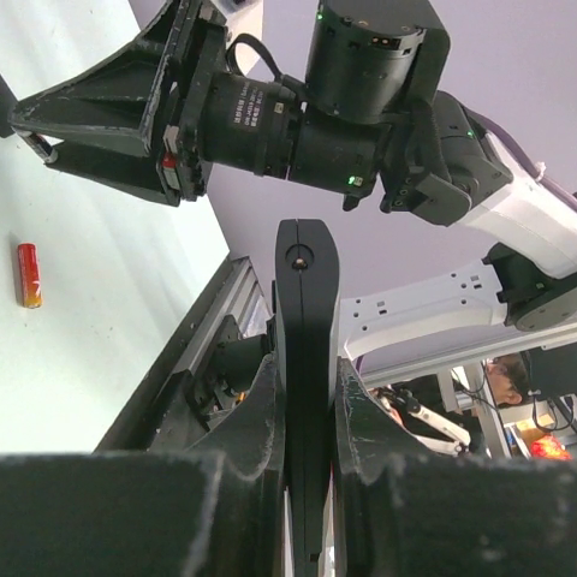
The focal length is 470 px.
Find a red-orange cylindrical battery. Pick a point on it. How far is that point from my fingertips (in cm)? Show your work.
Where the fingertips would meet: pixel (313, 348), depth: about 14.9 cm
Red-orange cylindrical battery: pixel (28, 253), depth: about 31.3 cm
Forward = object depth - fingertip depth = 31.3 - 14.9 = 16.4 cm
Right of the fingertips: about -19.4 cm
Down from the fingertips: about -4.4 cm
Distance = sqrt(forward^2 + right^2 + down^2) = sqrt(16.4^2 + (-19.4)^2 + (-4.4)^2) = 25.8 cm
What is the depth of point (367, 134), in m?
0.286
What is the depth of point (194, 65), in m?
0.275
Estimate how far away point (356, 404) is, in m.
0.100
